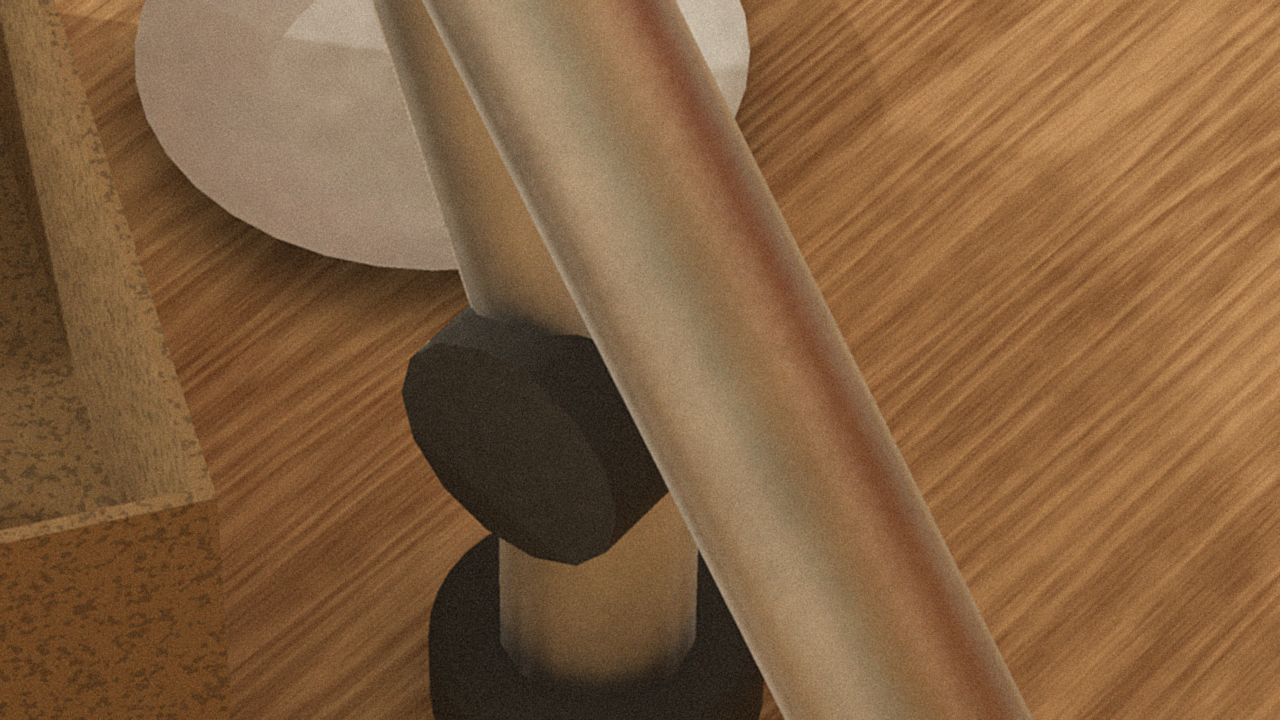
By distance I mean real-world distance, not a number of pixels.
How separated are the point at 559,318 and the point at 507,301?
0.052ft

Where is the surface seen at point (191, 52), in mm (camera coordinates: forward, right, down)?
(1943, -157, -108)

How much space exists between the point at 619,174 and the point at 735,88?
42.3 centimetres

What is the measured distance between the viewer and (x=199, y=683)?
1.655 m

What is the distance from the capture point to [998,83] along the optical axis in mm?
1958

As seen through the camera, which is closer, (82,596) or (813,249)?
(82,596)

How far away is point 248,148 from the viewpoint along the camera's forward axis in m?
1.918

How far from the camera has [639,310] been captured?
151.5cm

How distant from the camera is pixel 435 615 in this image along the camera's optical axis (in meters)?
1.747

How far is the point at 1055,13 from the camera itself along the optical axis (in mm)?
1983

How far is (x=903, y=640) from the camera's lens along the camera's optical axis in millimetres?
1527

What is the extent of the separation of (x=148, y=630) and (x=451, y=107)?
18.8 centimetres

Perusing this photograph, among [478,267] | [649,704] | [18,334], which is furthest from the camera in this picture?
[18,334]

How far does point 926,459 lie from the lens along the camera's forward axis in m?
1.838

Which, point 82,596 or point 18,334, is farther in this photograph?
point 18,334

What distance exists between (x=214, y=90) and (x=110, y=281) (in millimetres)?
245

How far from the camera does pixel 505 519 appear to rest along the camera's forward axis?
1654 millimetres

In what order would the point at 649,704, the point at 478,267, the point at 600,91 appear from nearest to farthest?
the point at 600,91
the point at 478,267
the point at 649,704

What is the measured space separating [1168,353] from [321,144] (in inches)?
11.96

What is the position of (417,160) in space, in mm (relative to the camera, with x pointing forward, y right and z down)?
(1923, -77, -69)

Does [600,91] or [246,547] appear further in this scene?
[246,547]

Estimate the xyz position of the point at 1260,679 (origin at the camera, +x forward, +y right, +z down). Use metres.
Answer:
(1.775, 0.199, 0.102)

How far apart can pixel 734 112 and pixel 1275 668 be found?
28.7 cm
